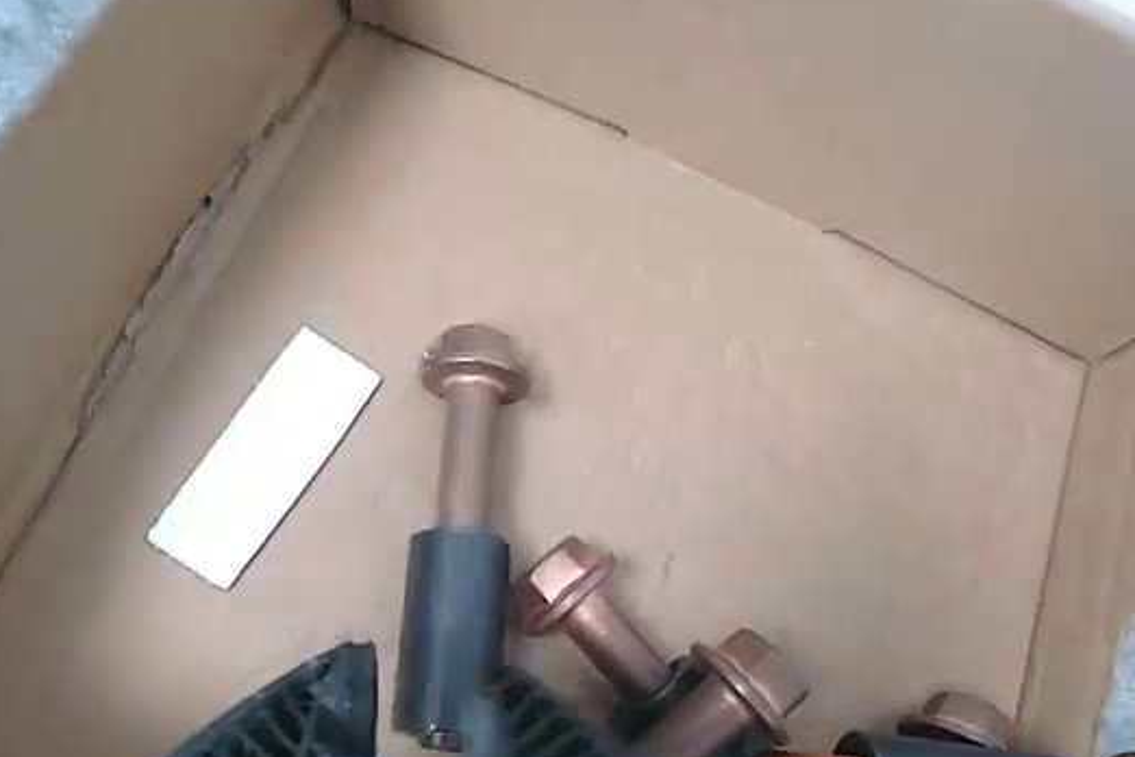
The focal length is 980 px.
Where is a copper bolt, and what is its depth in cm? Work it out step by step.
Location: (557, 594)
Endpoints: (531, 569), (667, 664)
Apparent span = sqrt((667 - 531)**2 + (664 - 569)**2) = 166 px
Actual span ~ 2.9 cm
Distance from the camera = focal length * actual span / apparent span = 980 * 2.9 / 166 = 17.1 cm
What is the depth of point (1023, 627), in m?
0.200
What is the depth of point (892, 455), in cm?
20.5
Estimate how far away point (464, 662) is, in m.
0.157
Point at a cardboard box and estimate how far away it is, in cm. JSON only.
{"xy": [799, 242], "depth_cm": 21.6}
